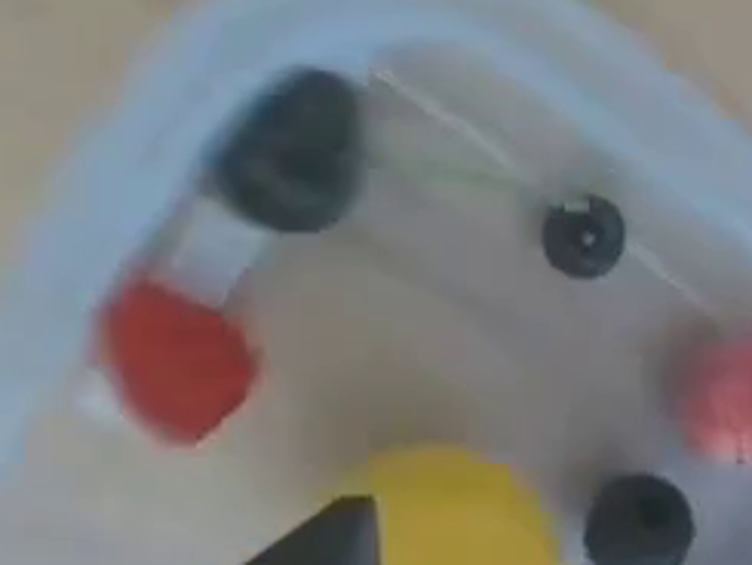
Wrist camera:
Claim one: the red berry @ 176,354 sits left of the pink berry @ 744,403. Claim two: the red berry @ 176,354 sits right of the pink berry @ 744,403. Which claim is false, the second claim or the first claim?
the second claim

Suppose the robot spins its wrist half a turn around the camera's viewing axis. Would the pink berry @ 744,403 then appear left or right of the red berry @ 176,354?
left

